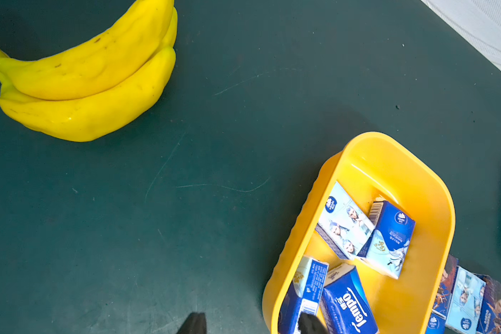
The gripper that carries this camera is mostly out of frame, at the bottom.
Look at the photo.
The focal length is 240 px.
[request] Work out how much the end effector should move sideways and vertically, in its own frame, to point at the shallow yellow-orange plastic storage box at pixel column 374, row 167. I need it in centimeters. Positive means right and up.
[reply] (15.5, -2.2)
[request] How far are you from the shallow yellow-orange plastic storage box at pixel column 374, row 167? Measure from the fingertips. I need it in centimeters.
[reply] 27.5
